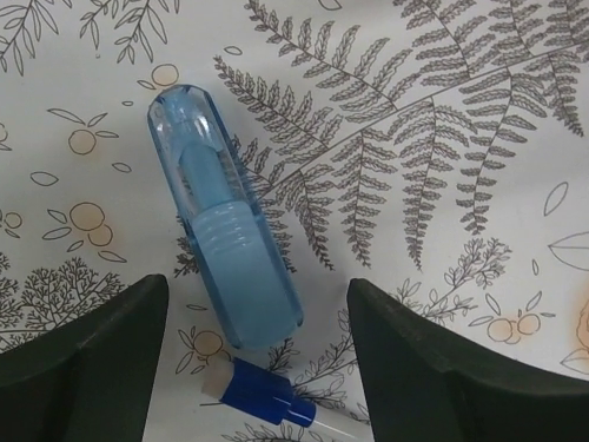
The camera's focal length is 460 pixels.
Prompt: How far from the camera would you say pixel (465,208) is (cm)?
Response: 15.9 cm

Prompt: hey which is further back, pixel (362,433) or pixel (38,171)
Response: pixel (362,433)

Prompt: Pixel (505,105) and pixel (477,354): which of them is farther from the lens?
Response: pixel (505,105)

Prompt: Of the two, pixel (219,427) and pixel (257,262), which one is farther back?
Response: pixel (219,427)

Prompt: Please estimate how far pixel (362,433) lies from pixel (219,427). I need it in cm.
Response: 5.2 cm

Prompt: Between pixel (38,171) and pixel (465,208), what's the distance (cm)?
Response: 14.1 cm

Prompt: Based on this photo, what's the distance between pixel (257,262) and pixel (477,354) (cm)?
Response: 7.1 cm

